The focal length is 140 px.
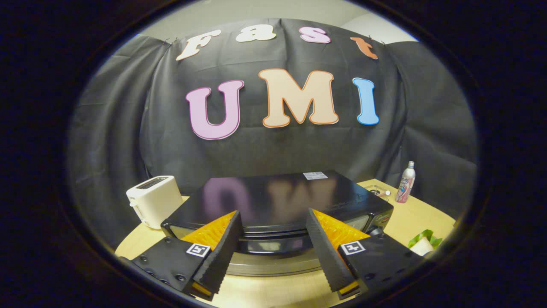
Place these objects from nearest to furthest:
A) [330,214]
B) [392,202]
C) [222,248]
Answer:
1. [222,248]
2. [330,214]
3. [392,202]

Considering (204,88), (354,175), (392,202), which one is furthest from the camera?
(354,175)

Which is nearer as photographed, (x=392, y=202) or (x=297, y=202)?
(x=297, y=202)

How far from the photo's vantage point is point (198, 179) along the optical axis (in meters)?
0.613

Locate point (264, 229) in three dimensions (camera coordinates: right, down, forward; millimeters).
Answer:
(-13, 88, 137)

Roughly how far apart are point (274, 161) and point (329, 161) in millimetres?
260

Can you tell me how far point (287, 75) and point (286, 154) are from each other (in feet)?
1.371

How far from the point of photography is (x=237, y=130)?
575 millimetres

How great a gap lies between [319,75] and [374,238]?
70.3 cm

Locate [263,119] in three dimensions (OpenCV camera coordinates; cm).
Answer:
(-5.6, -19.5, 56.6)

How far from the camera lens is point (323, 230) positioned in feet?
0.315

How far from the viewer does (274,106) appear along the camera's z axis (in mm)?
549

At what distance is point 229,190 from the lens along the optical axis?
9.61 inches

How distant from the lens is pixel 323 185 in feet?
0.805

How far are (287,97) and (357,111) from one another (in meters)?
0.361

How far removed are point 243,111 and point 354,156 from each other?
23.10 inches

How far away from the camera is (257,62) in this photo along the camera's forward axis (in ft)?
1.636

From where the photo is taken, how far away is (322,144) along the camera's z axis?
0.612 m

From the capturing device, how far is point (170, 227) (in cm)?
12.0

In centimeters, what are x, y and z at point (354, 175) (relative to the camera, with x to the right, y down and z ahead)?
(41.4, 9.6, 66.2)

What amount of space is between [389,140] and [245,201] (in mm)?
869

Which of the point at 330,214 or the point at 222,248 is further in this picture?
the point at 330,214

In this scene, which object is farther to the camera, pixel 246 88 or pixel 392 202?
pixel 246 88
